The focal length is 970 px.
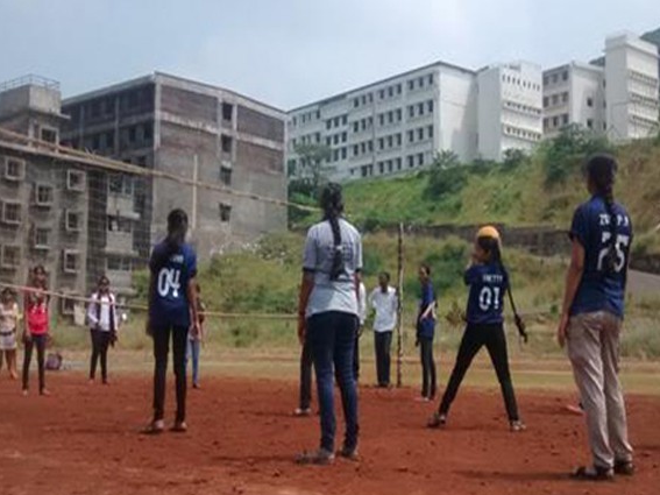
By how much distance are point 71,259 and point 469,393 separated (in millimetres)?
39963

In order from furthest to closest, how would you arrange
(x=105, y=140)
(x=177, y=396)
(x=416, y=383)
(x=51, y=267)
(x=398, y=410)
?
1. (x=105, y=140)
2. (x=51, y=267)
3. (x=416, y=383)
4. (x=398, y=410)
5. (x=177, y=396)

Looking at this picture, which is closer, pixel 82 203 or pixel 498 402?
pixel 498 402

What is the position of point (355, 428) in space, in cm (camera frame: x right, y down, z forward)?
(19, 137, 738)

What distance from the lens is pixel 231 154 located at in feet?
230

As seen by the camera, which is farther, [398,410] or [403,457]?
[398,410]

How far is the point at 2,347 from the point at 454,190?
2460 inches

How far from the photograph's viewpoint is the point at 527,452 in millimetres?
8141

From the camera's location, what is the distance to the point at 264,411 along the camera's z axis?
38.8 feet

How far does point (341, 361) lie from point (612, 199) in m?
2.37

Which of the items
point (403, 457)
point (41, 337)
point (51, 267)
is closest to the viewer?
point (403, 457)

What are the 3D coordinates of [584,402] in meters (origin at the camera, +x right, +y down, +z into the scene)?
(1.78, 1.08, 6.83)

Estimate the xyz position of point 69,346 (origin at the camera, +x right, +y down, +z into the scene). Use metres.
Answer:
(-9.72, 3.69, 36.10)

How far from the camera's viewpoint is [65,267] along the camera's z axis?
172 ft

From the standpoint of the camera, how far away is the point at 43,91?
2240 inches

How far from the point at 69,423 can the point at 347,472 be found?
4287 mm

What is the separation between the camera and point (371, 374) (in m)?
23.9

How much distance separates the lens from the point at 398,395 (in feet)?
49.0

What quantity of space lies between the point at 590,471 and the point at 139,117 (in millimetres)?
60838

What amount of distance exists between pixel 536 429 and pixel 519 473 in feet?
11.0

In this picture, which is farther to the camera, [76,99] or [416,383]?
[76,99]

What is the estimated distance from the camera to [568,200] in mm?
68941

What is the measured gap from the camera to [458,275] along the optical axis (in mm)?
57603
